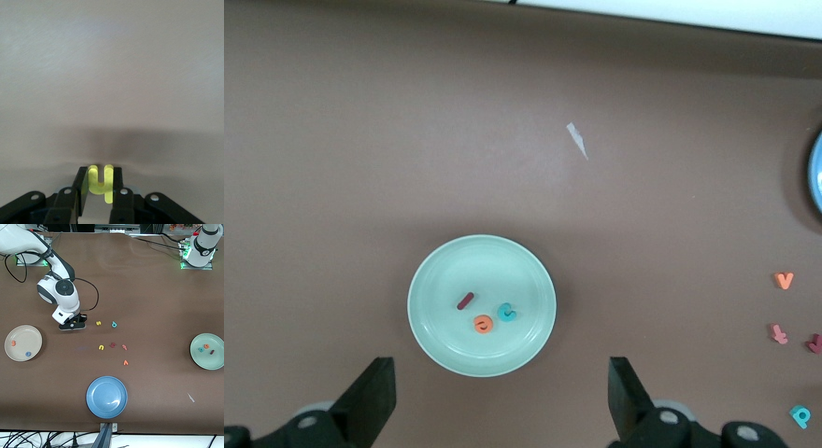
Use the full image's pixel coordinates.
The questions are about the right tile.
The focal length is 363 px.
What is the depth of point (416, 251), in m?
0.497
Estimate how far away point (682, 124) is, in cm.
49.4
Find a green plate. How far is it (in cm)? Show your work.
Position in the image: (442, 346)
Edge pixels: (407, 305), (556, 305)
Apparent size = 556 - 407 = 149 px
Actual size ≈ 19.8 cm
Distance from the camera = focal length · actual size / apparent size = 363 · 19.8 / 149 = 48.2 cm
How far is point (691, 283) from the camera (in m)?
0.521
